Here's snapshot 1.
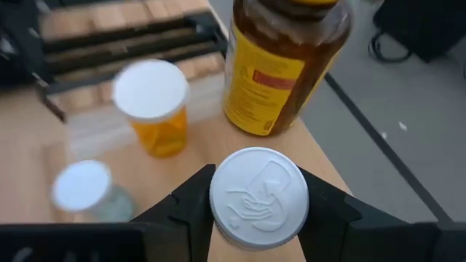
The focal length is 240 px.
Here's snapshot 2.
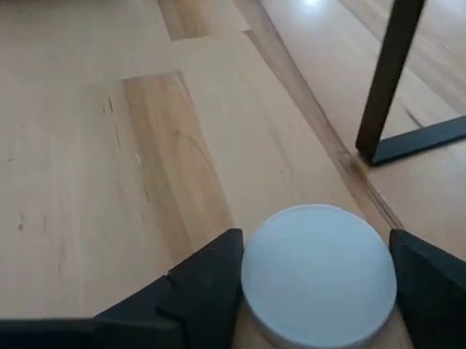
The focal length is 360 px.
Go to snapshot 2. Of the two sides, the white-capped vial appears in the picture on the right.
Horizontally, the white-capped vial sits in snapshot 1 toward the left.
